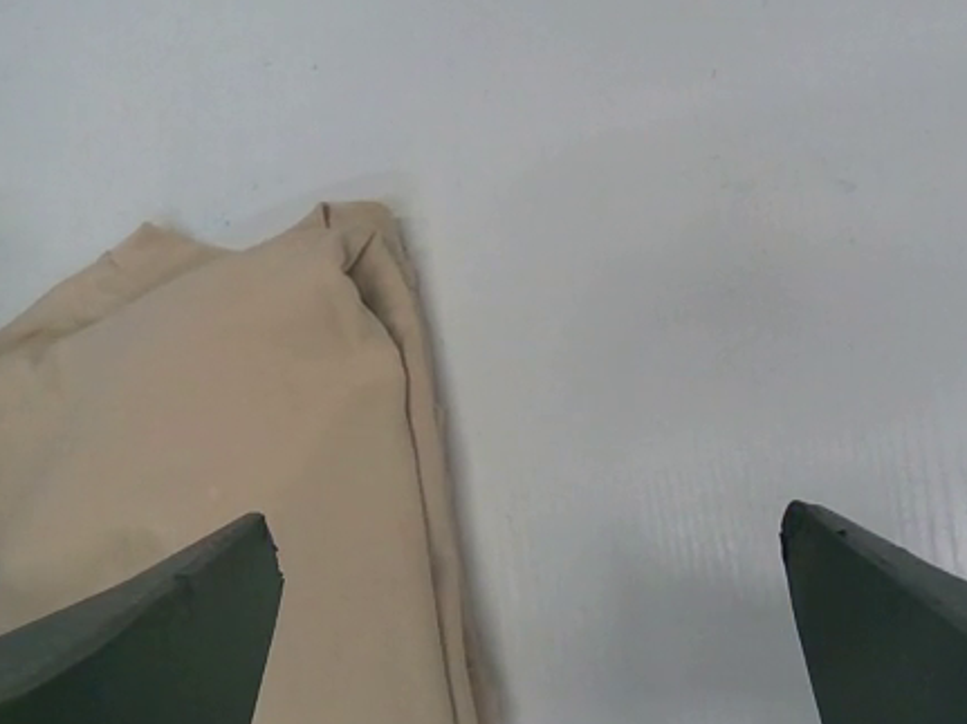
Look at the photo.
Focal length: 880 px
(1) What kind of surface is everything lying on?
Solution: A plain, pale grey or white surface.
(2) How far forward is the spot at (245, 424), measured from the fingertips along where the gripper points in inches?
Solution: 4.9 in
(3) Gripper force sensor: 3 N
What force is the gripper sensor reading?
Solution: 3 N
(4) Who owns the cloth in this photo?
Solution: Can't tell from the photo.
(5) What's the left-right separation from the fingertips to the spot at (245, 424) in inches?
Solution: 4.2 in to the left
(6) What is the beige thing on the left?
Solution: It looks like a folded piece of fabric, perhaps a garment.
